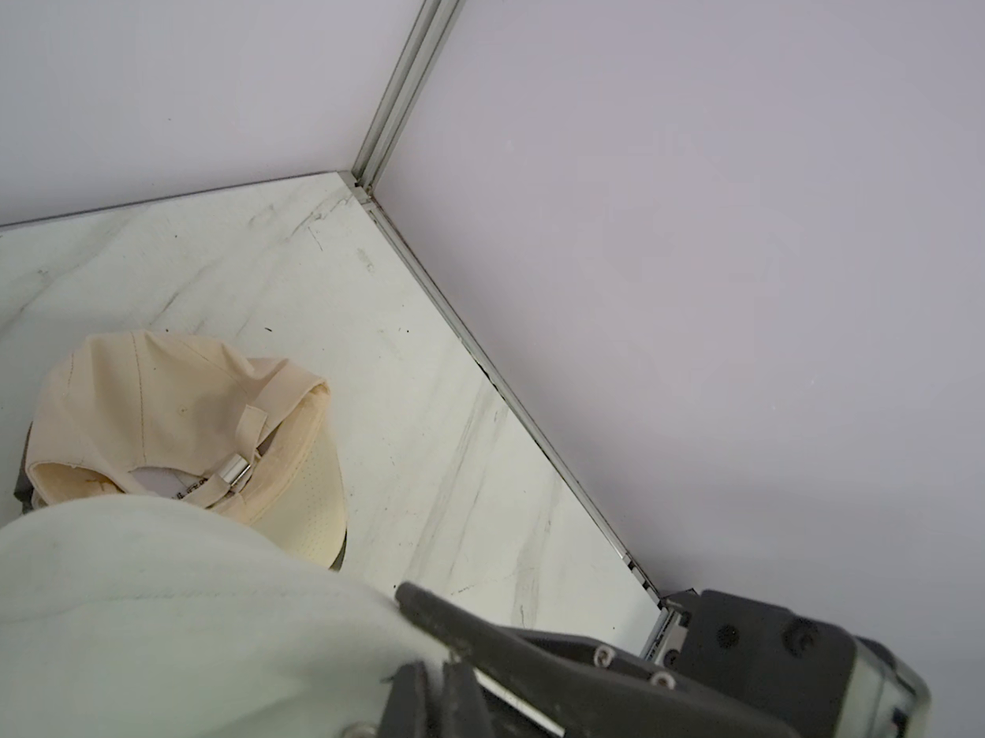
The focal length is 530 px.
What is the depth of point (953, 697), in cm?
56.1
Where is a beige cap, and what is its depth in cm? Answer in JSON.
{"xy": [164, 416], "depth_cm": 41.4}
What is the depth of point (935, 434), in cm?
49.0
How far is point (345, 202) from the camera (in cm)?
73.9
